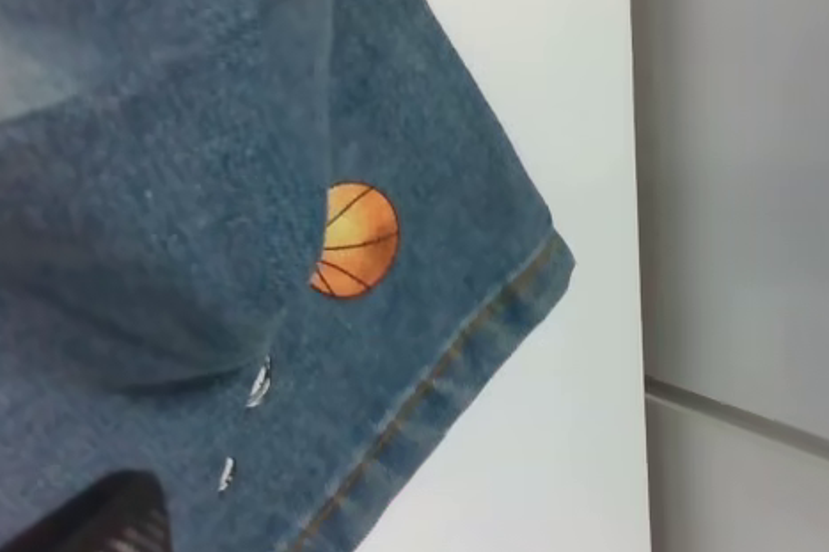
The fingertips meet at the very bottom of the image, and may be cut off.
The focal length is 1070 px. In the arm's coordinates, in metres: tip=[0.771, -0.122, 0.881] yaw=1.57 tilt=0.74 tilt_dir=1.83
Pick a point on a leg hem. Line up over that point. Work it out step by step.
Leg hem: pixel (425, 373)
Where the gripper would land: (177, 346)
Offset right in the image ≈ 0.063 m
Offset up in the image ≈ -0.021 m
Image right, in the arm's axes = (cos(yaw), sin(yaw)) = (cos(1.57), sin(1.57)) = (0.001, 1.000)
Image up, in the arm's axes = (-sin(yaw), cos(yaw)) = (-1.000, 0.001)
Move = offset right · image right + offset up · image up = 0.063 · (0.001, 1.000) + (-0.021) · (-1.000, 0.001) = (0.021, 0.063) m
Target = tip + move = (0.771, -0.122) + (0.021, 0.063) = (0.792, -0.059) m
Distance to move = √(0.021² + 0.063²) = 0.066 m
Already lined up (within 0.02 m)? 0.066 ≥ 0.02, so no
